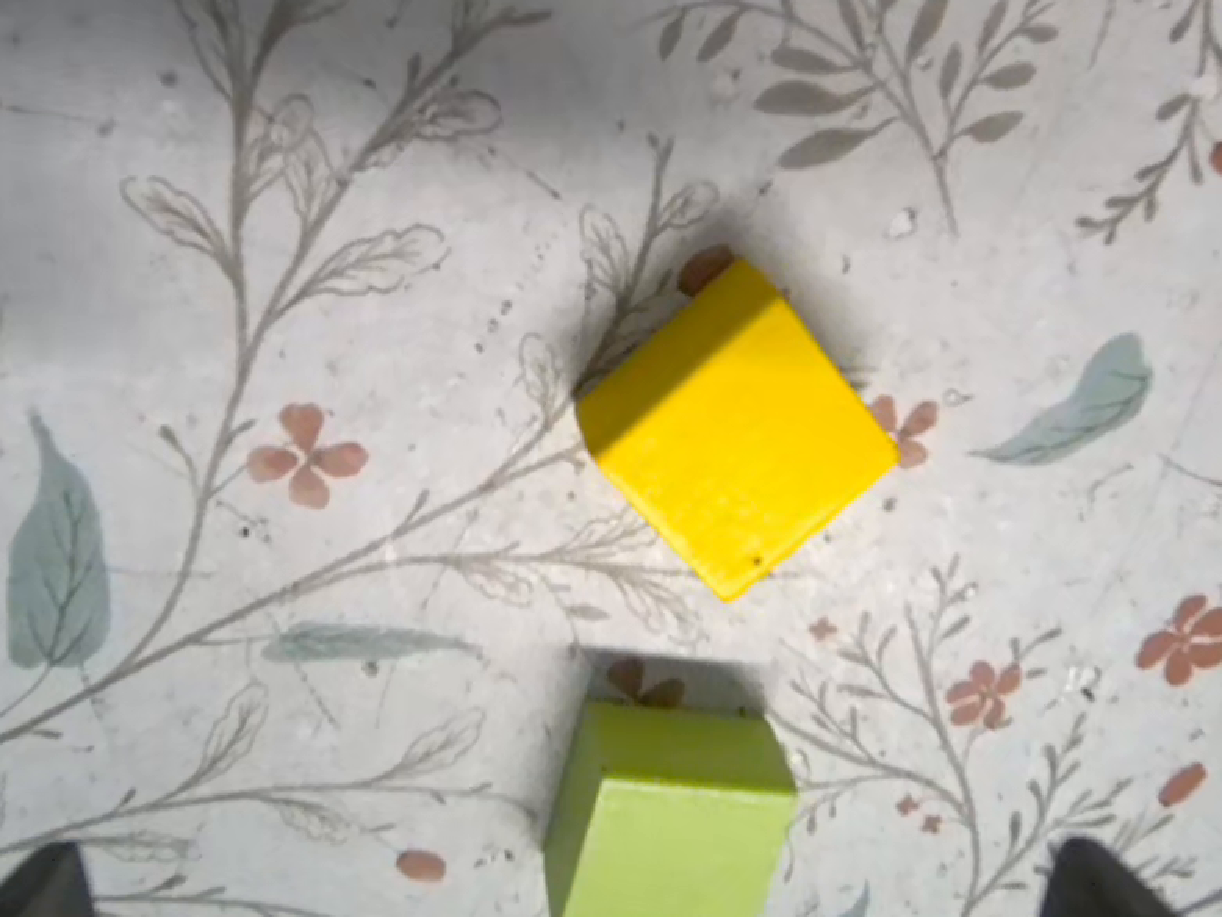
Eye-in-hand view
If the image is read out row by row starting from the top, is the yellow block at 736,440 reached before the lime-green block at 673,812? yes
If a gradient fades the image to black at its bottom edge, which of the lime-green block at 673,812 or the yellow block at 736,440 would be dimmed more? the lime-green block
